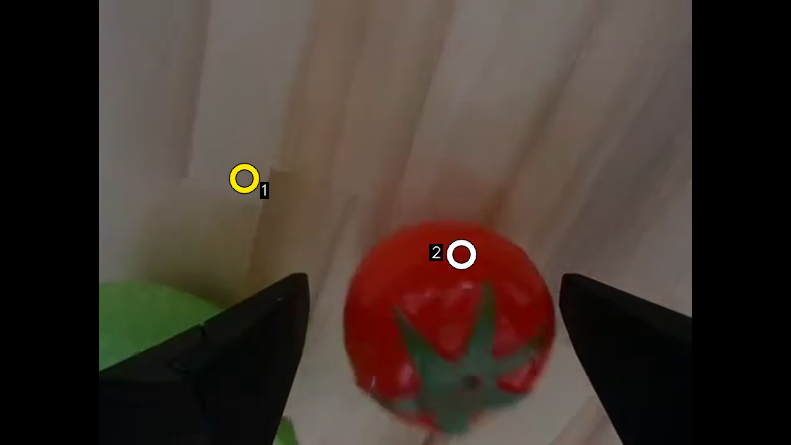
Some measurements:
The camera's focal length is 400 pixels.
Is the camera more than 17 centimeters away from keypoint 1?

no

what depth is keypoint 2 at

9.2 centimeters

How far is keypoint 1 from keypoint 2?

6.7 centimeters

